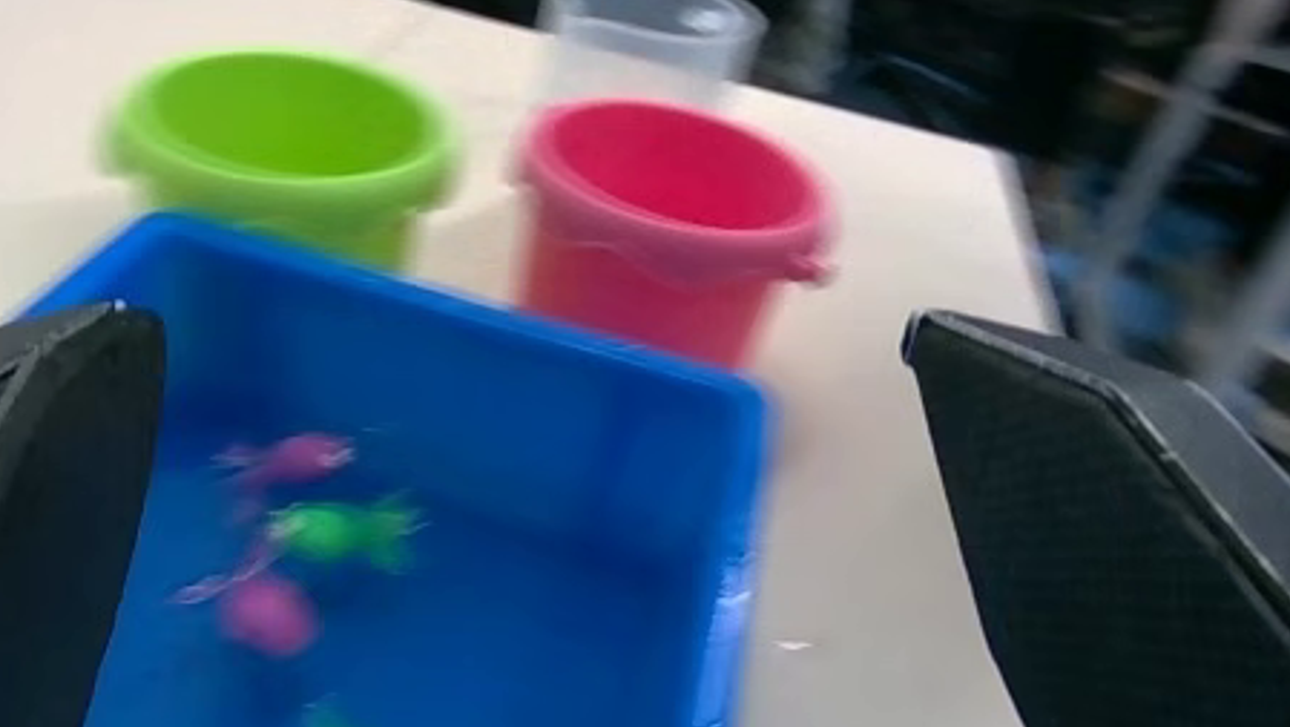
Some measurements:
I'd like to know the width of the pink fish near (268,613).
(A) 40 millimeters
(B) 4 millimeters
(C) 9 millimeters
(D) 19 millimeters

D

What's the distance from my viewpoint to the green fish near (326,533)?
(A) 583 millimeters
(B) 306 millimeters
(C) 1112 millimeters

B

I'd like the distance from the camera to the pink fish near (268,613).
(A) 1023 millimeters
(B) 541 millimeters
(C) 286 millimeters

C

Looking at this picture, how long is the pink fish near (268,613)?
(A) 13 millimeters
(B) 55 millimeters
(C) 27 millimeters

C

